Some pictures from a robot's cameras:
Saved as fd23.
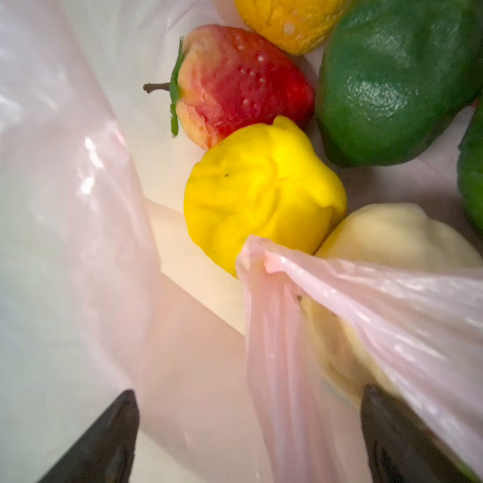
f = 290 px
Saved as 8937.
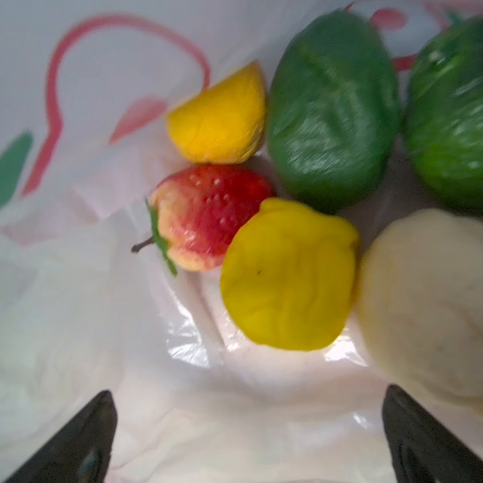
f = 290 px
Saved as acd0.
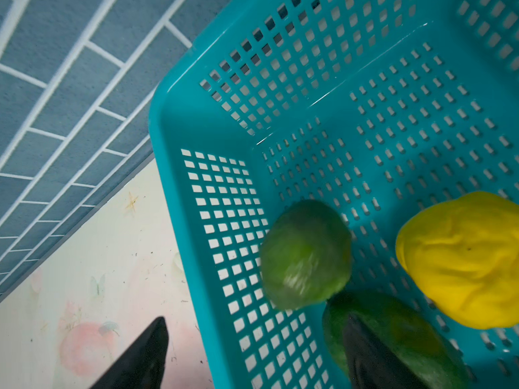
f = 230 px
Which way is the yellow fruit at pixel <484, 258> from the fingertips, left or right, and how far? 0.118 m right
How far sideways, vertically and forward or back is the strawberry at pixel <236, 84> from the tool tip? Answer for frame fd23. 0.002 m left, 0.086 m up, 0.086 m forward
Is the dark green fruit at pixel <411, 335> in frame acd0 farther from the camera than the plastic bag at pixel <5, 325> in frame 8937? no
